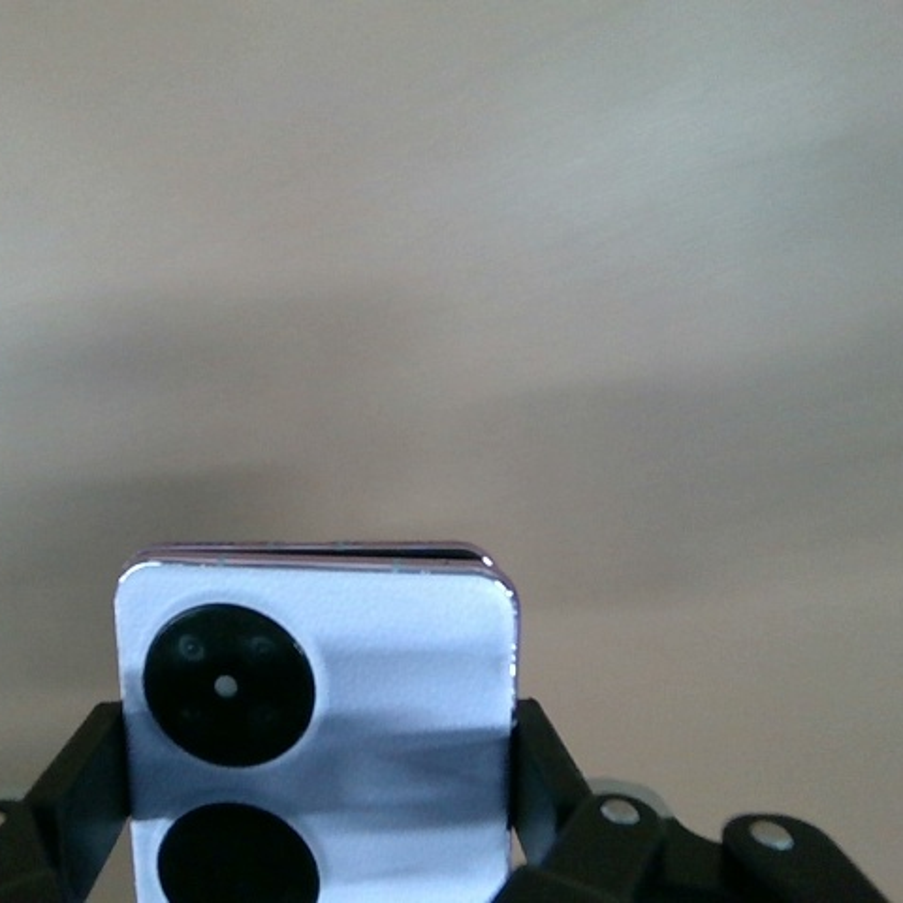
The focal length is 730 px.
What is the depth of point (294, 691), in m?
0.13
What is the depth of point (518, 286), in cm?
26.3
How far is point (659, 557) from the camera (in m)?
0.29
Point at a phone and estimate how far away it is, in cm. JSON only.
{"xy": [318, 695], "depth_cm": 12.9}
